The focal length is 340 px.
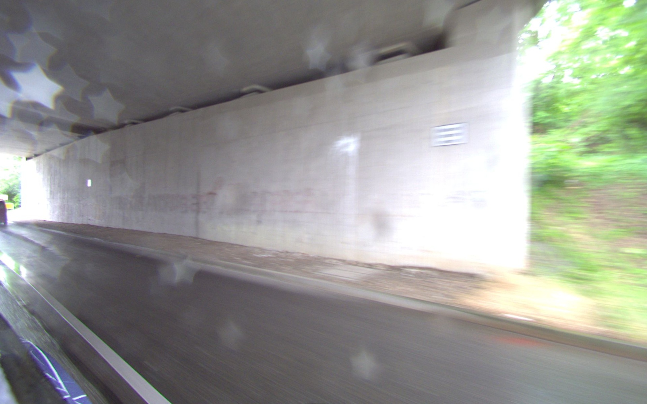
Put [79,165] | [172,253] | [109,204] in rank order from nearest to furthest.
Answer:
1. [172,253]
2. [109,204]
3. [79,165]

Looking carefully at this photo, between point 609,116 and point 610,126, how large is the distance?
0.76 metres

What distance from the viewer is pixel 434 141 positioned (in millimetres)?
7033

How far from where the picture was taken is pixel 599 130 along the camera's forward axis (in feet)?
40.9

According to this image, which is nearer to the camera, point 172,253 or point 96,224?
point 172,253

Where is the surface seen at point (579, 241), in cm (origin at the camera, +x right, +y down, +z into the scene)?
(506, 76, 652)

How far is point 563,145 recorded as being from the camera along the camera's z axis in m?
8.83

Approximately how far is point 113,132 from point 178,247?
57.0 ft

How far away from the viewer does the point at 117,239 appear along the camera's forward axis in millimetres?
14423

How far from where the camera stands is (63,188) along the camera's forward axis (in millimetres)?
27560

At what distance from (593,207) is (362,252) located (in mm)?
5226

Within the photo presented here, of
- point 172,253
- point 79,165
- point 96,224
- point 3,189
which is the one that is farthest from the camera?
point 3,189

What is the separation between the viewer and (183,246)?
11644 millimetres

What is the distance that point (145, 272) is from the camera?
16.7 m

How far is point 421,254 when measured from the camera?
23.8 ft

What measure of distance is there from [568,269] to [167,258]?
9.42 m

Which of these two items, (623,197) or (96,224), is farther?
(96,224)

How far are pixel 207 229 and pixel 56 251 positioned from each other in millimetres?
4815

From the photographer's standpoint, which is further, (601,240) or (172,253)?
(172,253)

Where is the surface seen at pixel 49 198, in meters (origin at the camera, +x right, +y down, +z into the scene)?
(-24.51, -0.22, 30.65)

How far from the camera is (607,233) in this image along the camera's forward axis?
6.52 metres

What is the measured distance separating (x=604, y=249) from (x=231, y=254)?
8446mm

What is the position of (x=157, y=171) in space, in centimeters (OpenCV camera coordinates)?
(-767, -137, 1603)
